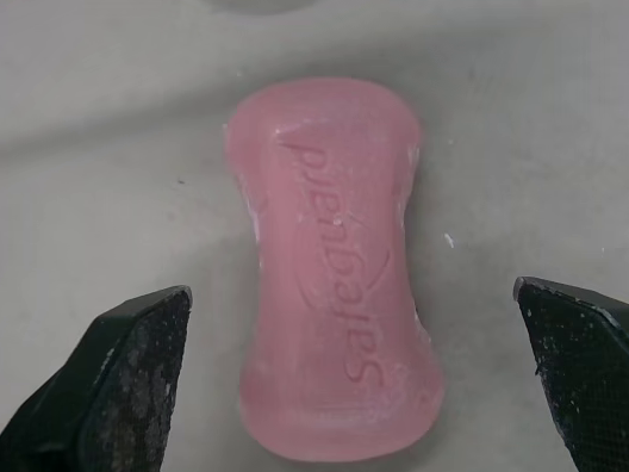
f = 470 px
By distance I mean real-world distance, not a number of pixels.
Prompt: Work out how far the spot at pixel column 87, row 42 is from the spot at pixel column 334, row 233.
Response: 9.9 centimeters

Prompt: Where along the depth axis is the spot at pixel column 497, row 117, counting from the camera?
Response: 13.7 centimeters

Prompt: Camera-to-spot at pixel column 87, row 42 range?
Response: 14.1 centimeters

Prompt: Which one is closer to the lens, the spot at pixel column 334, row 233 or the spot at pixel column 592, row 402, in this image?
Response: the spot at pixel column 592, row 402

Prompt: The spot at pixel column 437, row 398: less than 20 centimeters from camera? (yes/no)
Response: yes

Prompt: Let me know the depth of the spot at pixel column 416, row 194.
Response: 13.3 centimeters

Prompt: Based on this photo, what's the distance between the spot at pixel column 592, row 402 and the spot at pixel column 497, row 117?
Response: 9.0 centimeters

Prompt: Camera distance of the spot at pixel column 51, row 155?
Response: 13.5 centimeters

